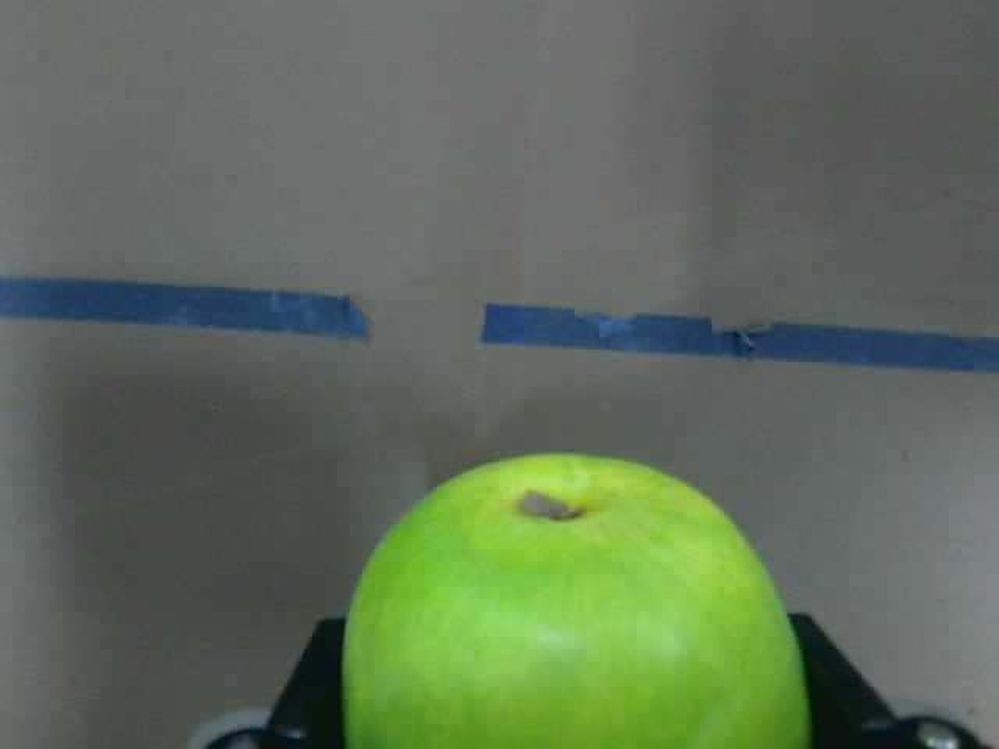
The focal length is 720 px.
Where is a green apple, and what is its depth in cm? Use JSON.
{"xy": [564, 601], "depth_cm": 13.1}
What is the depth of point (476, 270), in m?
0.178
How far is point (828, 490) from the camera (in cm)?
19.8
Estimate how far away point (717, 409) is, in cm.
19.1
